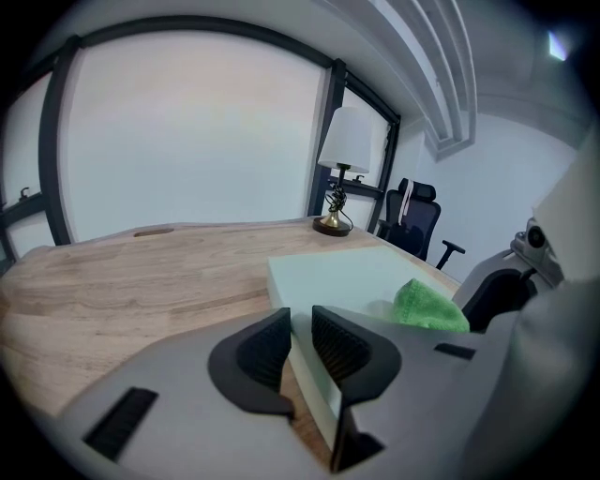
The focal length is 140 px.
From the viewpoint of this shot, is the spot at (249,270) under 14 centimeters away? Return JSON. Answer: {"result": false}
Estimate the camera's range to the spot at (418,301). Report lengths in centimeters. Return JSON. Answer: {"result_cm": 10.4}
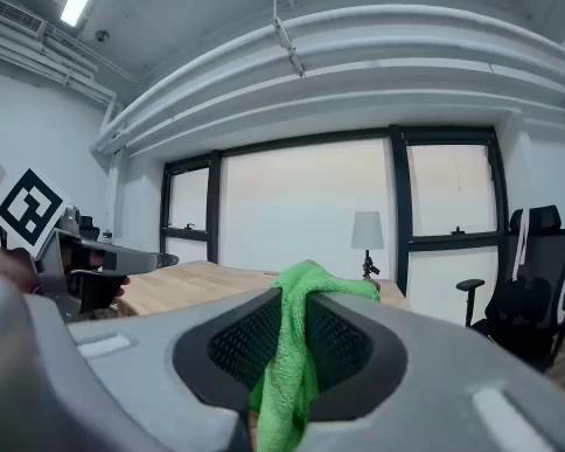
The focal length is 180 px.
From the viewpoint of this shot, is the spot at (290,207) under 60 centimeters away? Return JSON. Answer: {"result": false}
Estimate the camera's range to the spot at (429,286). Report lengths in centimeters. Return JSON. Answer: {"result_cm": 102.9}
